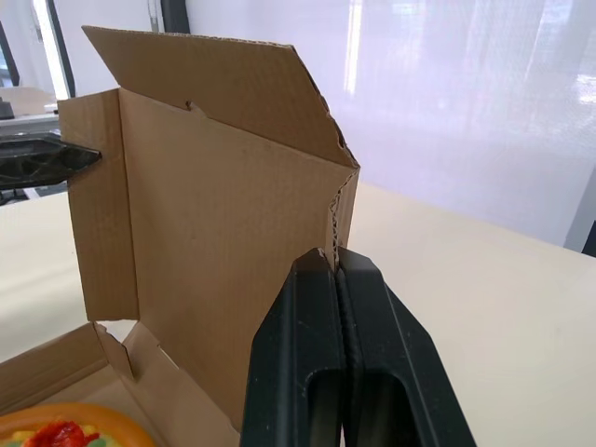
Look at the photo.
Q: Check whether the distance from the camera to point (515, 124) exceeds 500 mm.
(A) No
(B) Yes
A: B
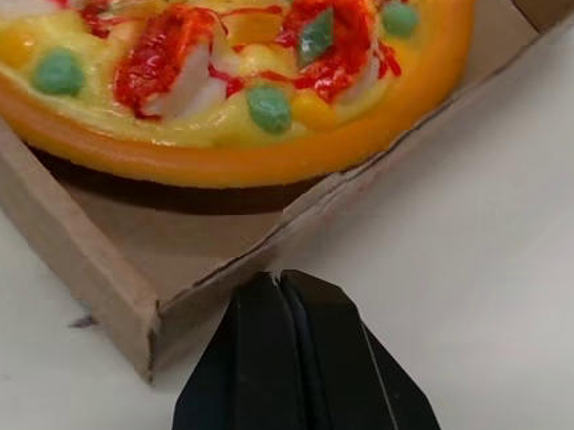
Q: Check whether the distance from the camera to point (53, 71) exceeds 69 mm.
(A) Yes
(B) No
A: A
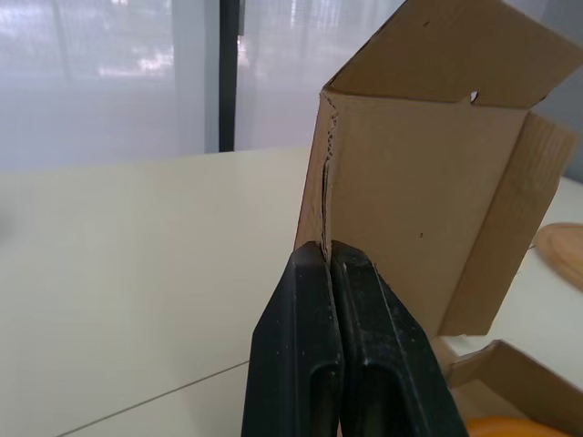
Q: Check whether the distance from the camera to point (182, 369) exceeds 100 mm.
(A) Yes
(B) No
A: A
